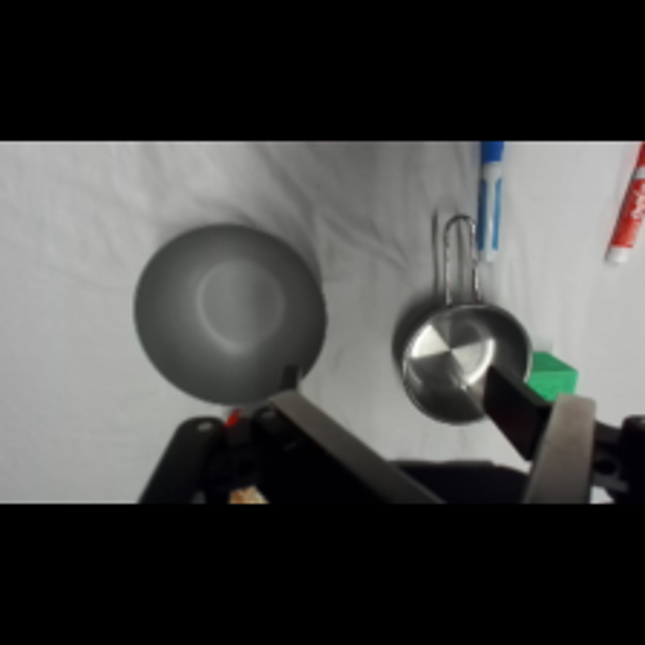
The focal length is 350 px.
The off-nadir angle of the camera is 17 deg.
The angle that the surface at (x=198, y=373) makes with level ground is 61 deg.
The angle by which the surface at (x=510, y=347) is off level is 51 deg.
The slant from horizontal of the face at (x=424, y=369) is 5 deg.
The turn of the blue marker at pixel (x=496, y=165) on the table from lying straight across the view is 85 deg.
